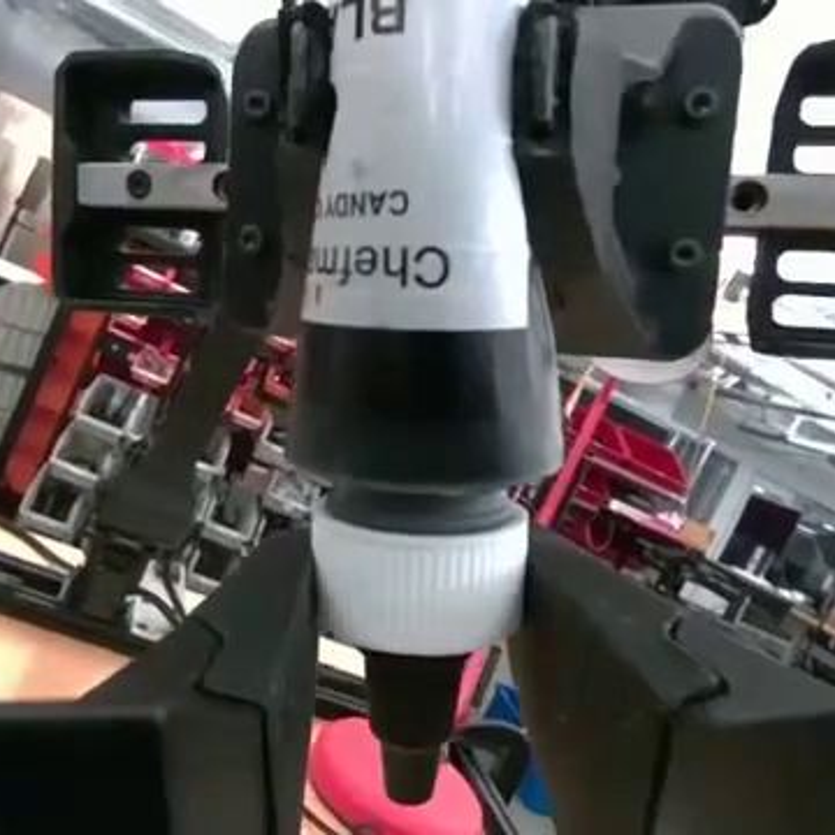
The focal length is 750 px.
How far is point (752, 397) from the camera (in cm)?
495.1
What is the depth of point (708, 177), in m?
0.126
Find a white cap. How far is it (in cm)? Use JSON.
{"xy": [418, 576], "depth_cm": 8.2}
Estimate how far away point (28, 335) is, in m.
2.487
